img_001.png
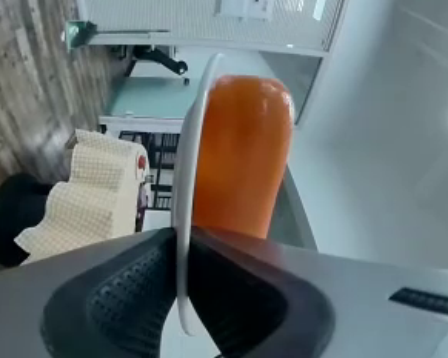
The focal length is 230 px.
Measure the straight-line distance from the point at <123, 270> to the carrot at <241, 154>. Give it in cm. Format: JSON {"result_cm": 6.8}
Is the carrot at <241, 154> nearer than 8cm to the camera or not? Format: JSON {"result": false}
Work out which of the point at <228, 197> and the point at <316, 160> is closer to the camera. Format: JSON {"result": "point at <228, 197>"}
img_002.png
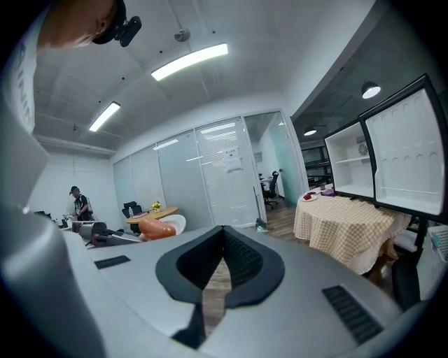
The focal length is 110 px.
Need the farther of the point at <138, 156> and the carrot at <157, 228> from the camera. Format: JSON {"result": "point at <138, 156>"}
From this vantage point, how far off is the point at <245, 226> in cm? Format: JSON {"result_cm": 188.3}
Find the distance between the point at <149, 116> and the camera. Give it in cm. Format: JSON {"result_cm": 218.4}
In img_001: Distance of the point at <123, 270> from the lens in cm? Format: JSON {"result_cm": 7.7}
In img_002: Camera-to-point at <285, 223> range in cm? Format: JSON {"result_cm": 164.6}
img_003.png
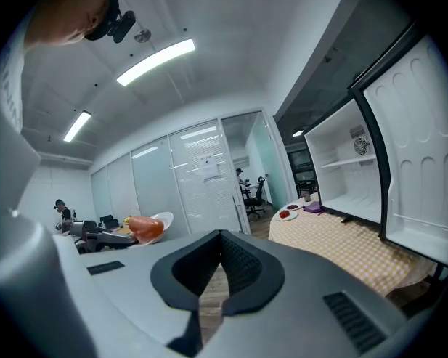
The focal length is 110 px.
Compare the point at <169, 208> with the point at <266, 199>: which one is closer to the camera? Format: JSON {"result": "point at <169, 208>"}
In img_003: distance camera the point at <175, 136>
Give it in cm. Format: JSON {"result_cm": 187.7}
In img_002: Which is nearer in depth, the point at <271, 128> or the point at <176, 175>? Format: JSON {"result": "point at <176, 175>"}
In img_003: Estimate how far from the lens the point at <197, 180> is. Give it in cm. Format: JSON {"result_cm": 182.0}
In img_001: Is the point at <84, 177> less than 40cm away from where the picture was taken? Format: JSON {"result": false}
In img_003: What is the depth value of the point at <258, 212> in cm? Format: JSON {"result_cm": 273.6}
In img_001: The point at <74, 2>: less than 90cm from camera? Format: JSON {"result": false}
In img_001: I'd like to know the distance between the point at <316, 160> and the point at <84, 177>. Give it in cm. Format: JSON {"result_cm": 223.0}
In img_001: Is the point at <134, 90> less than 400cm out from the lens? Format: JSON {"result": true}
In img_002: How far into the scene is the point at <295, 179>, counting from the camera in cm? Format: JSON {"result_cm": 192.5}
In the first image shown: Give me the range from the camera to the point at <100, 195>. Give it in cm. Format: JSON {"result_cm": 73.0}
